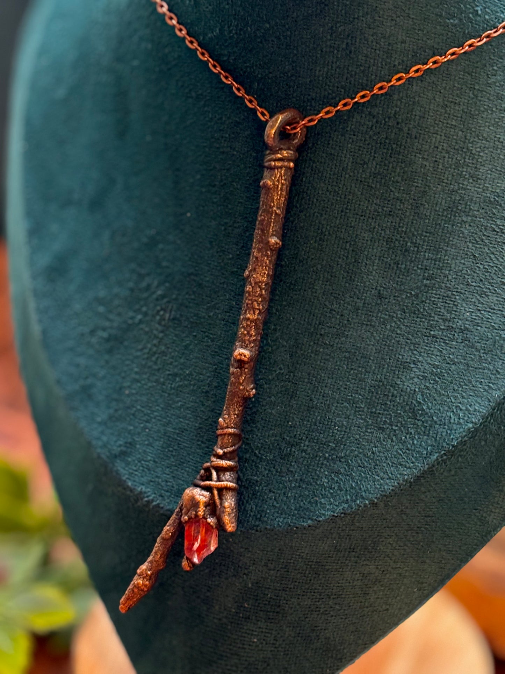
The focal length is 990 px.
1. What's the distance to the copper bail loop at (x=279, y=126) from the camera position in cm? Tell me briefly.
The copper bail loop at (x=279, y=126) appears at a camera distance of 15.3 cm.
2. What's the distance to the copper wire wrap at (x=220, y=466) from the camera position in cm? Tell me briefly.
The copper wire wrap at (x=220, y=466) appears at a camera distance of 14.8 cm.
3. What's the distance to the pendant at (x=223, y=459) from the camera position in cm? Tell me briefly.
The pendant at (x=223, y=459) appears at a camera distance of 14.9 cm.
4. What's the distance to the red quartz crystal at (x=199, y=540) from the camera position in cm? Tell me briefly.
The red quartz crystal at (x=199, y=540) appears at a camera distance of 14.4 cm.
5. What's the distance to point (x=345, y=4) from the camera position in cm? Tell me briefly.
Point (x=345, y=4) appears at a camera distance of 15.3 cm.
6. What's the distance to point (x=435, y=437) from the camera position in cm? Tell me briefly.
Point (x=435, y=437) appears at a camera distance of 14.8 cm.
